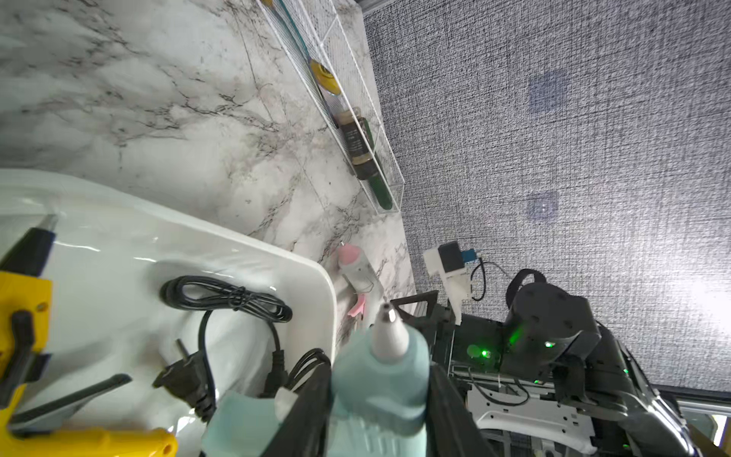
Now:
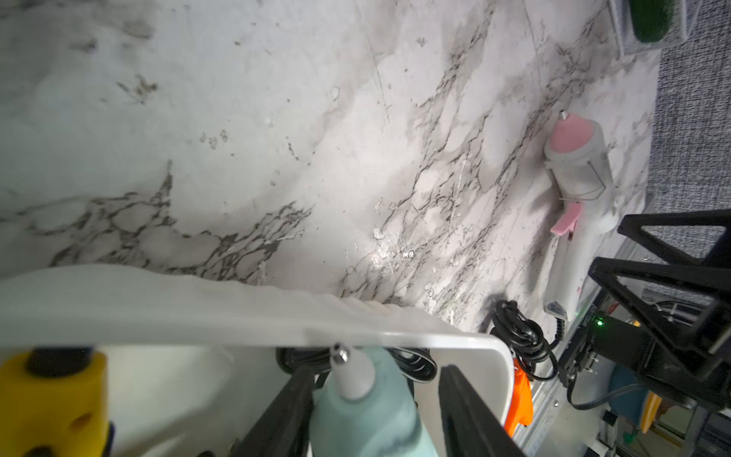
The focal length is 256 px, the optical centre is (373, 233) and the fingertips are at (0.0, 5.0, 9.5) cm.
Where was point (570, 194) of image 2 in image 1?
[358, 290]
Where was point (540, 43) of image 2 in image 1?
[326, 205]
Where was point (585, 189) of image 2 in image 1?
[364, 286]
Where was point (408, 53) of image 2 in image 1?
[239, 206]
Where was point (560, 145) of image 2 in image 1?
[345, 260]
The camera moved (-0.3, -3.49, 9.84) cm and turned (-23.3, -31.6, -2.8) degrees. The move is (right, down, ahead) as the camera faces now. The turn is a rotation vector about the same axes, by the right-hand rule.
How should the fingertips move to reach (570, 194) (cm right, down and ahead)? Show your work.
Match in image 1: (358, 290)
Lens distortion: small
Corrected for the turn = (358, 290) rotated by (23.3, 31.6, 2.8) degrees = (512, 185)
Parallax in x = 512 - 570 = -58 px
Pixels from centre = 512 - 373 = 139 px
Depth = (focal length * move right - pixels from centre * move ahead) / parallax = (256 * (-0.3) - 139 * 9.84) / (-58) = (-76.8 - 1367.76) / (-58) = -1444.56 / (-58) = 24.9 cm
Right of the camera: about 19.1 cm
Down from the camera: about -3.5 cm
Offset = (right, down, depth) - fingertips = (19.1, -3.5, 24.9) - (0.0, 5.0, 9.5) = (19.1, -8.5, 15.4) cm
Would the fingertips close on that exact spot? no
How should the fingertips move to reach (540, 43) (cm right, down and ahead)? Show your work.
Match in image 1: (326, 205)
Lens distortion: small
Corrected for the turn = (326, 205) rotated by (23.3, 31.6, 2.8) degrees = (483, 80)
Parallax in x = 483 - 540 = -57 px
Pixels from centre = 483 - 373 = 110 px
Depth = (focal length * move right - pixels from centre * move ahead) / parallax = (256 * (-0.3) - 110 * 9.84) / (-57) = (-76.8 - 1082.4) / (-57) = -1159.2 / (-57) = 20.3 cm
Right of the camera: about 13.2 cm
Down from the camera: about -14.1 cm
Offset = (right, down, depth) - fingertips = (13.2, -14.1, 20.3) - (0.0, 5.0, 9.5) = (13.2, -19.1, 10.8) cm
Would the fingertips close on that exact spot? no
